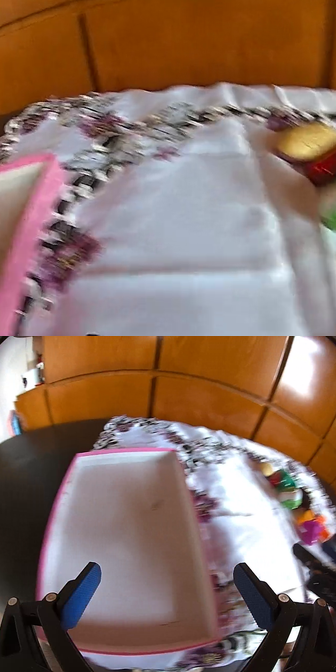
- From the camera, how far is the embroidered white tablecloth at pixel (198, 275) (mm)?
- 211 mm.
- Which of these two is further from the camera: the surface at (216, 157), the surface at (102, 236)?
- The surface at (216, 157).
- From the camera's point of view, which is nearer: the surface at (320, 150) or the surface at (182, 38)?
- The surface at (320, 150).
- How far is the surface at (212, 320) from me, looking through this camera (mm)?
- 180 mm.
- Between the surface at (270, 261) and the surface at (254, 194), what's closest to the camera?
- The surface at (270, 261).
